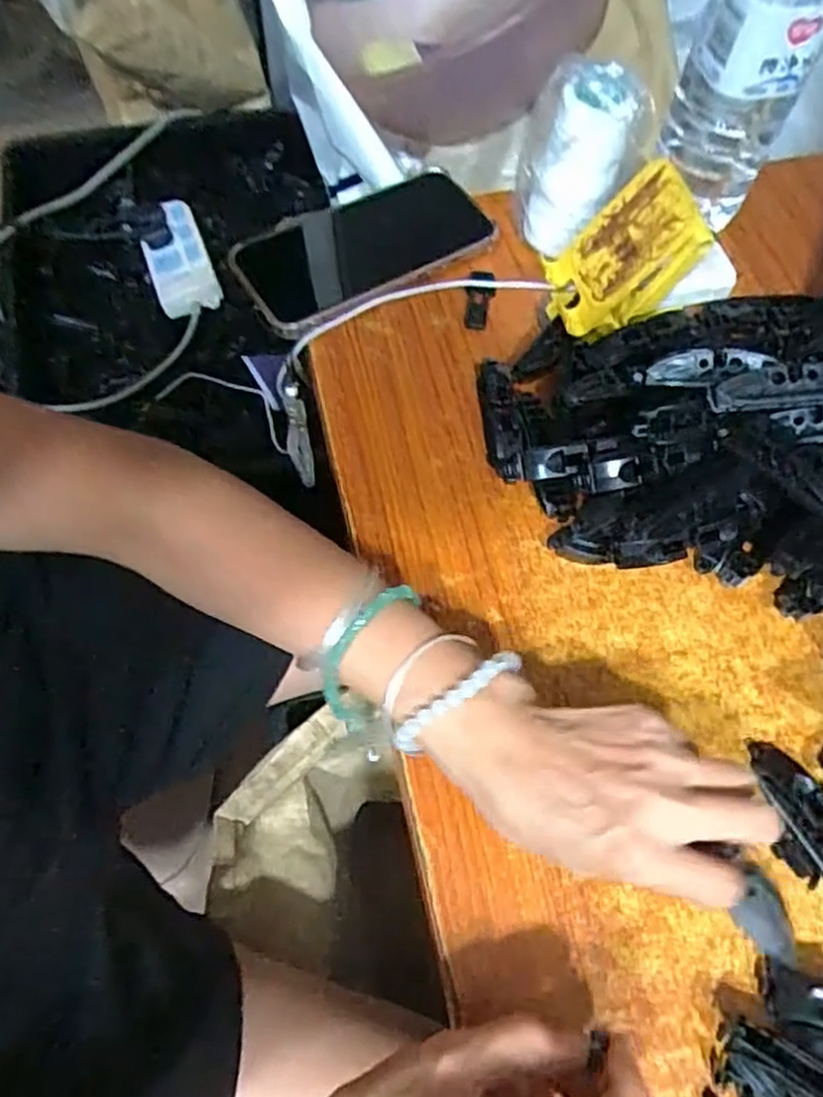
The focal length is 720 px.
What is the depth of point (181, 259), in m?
0.900
